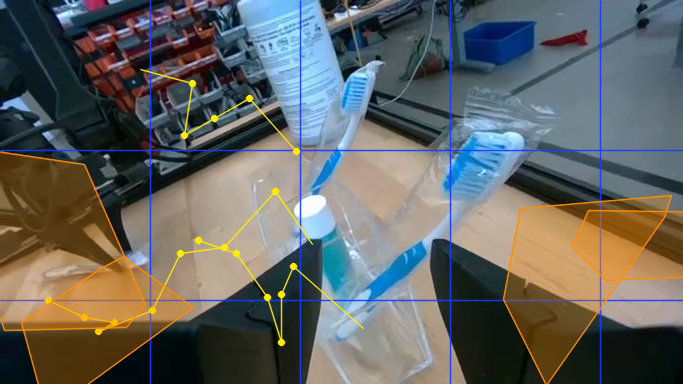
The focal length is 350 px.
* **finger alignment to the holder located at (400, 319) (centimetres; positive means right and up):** (3.0, -11.3)
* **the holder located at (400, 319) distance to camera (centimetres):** 24.3
